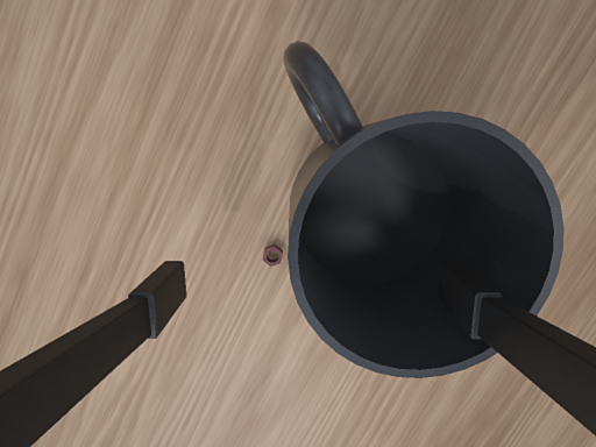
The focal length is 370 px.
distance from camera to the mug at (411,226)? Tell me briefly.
About 19.0 cm.
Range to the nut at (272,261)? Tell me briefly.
Looks like 19.4 cm.
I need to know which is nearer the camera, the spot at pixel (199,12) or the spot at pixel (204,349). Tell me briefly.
The closer one is the spot at pixel (199,12).
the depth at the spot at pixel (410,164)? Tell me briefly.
Its depth is about 18.4 cm.
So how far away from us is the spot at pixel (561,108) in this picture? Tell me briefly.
The depth is 18.4 cm.
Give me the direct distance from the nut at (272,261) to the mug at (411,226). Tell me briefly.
roughly 7.3 cm
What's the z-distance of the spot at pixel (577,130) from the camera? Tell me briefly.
Around 18.6 cm.
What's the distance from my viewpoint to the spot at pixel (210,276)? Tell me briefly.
It's about 19.8 cm away.
